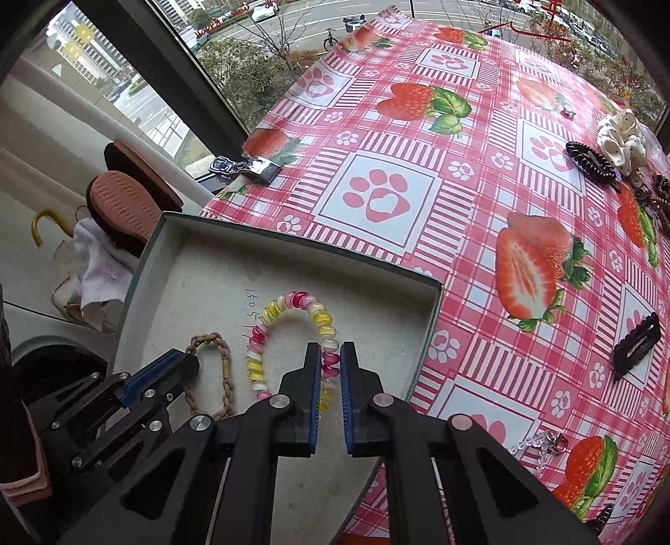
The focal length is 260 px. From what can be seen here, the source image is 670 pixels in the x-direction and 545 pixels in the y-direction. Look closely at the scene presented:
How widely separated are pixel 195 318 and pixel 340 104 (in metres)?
0.239

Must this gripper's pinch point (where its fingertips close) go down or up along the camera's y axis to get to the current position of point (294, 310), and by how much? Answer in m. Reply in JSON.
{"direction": "up", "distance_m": 0.022}

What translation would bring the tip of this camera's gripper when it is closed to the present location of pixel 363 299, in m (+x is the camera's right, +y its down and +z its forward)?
(0.019, -0.029, 0.019)

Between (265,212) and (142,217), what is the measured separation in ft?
1.036

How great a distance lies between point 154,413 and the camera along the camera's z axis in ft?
0.328

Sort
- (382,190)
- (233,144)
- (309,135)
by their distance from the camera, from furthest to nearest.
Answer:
(233,144) > (309,135) > (382,190)

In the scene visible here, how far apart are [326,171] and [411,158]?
0.223 ft

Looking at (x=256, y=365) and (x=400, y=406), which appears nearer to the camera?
(x=400, y=406)

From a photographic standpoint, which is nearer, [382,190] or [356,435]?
[356,435]

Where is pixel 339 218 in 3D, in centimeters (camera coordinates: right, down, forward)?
(0.8, -4.6, 17.4)

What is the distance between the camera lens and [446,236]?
0.151m

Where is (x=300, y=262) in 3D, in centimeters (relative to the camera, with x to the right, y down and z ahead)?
(-1.7, -1.4, 15.7)

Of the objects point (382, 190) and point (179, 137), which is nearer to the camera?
point (382, 190)

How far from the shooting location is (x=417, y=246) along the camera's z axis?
0.507ft

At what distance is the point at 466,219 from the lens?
15.0 centimetres

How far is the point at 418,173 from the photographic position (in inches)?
6.62

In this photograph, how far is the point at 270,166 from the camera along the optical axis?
0.202m

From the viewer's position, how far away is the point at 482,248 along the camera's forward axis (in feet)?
0.467

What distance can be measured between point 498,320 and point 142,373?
0.724ft

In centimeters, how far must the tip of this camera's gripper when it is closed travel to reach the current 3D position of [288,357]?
3.3

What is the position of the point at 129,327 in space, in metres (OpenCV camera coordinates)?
(-0.168, 0.035, 0.168)

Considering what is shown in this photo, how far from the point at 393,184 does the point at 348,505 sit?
0.218m

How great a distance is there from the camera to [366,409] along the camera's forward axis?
7.5 cm

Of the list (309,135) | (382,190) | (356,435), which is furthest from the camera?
(309,135)

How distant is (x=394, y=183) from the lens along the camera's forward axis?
170 millimetres

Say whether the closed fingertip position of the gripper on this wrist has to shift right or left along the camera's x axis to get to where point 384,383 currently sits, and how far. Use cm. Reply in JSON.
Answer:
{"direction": "right", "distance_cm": 3.0}

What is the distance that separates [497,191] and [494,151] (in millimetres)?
44
